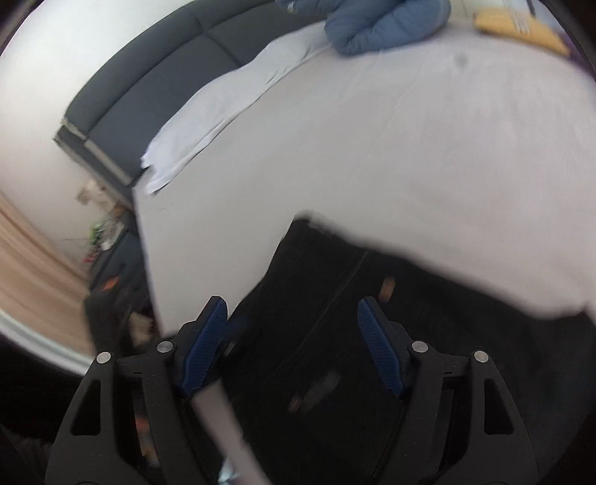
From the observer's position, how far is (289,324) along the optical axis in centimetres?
20.9

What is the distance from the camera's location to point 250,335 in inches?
8.65

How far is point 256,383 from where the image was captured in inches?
7.49

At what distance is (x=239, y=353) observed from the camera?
0.704ft
